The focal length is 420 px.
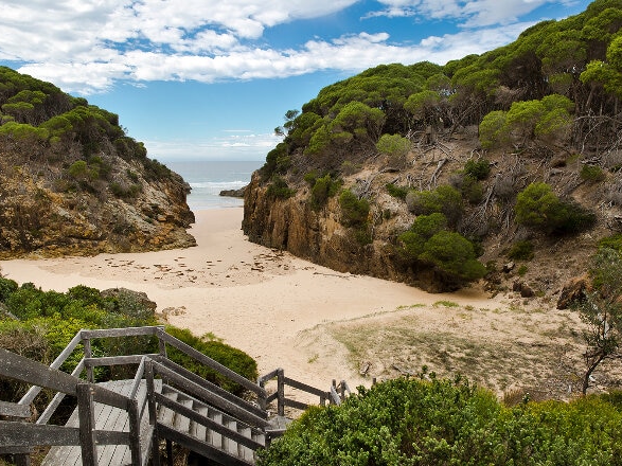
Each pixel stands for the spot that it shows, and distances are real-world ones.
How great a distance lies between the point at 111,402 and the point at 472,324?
13.3 metres

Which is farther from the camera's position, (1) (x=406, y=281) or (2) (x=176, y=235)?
(2) (x=176, y=235)

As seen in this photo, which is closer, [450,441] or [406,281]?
[450,441]

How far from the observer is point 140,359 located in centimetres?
538

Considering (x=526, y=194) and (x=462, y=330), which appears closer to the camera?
(x=462, y=330)

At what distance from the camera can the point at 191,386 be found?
16.9ft

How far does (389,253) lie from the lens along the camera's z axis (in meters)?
21.1

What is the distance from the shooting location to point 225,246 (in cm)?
3042

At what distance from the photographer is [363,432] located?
356 cm

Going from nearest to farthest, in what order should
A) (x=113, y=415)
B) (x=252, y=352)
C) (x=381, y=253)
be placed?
(x=113, y=415) < (x=252, y=352) < (x=381, y=253)

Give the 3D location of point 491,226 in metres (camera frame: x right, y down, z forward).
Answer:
(8.91, -0.34, 20.91)

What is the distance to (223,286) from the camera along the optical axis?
20.2m

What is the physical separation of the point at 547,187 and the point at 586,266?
3.68 m

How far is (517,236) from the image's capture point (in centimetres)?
1947

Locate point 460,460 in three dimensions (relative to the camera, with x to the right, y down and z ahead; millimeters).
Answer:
(1081, 1646, 3055)

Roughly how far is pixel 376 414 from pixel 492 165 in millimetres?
21886

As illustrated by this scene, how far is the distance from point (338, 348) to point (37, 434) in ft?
34.8

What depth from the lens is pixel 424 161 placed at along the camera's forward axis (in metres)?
25.4

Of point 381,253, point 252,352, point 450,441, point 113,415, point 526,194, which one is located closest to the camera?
point 450,441

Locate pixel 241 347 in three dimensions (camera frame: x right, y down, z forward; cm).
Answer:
(-216, 354, 1287)

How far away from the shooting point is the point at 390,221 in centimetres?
2179

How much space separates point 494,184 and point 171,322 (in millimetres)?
16542

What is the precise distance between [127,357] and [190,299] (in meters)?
12.6
